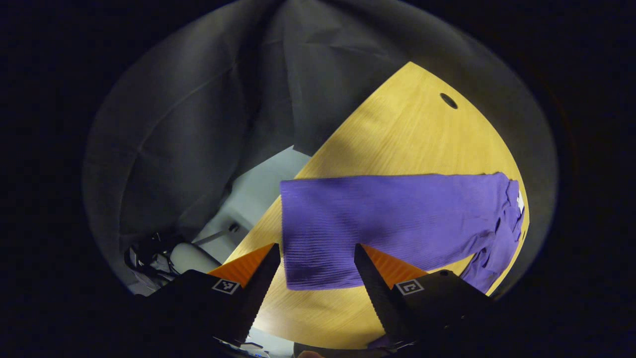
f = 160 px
The distance from the camera to the spot at pixel [294, 212] is 150 millimeters.
Of the pale floor at pixel [248, 194] and the spot at pixel [313, 240], the camera is farther from the pale floor at pixel [248, 194].
A string stretched from the spot at pixel [210, 155] to the pale floor at pixel [248, 194] would measure 512 millimeters.
Seen from the camera, the spot at pixel [210, 155] lies at a depth of 425 millimeters.
Between the spot at pixel [226, 238] and the spot at pixel [404, 235], the one lying at greater depth is the spot at pixel [226, 238].
Between the spot at pixel [414, 152] and the spot at pixel [440, 112], the one that comes first in depth is the spot at pixel [414, 152].
The direct distance between the spot at pixel [313, 240] and the spot at pixel [440, 112] works out to 336 millimeters.
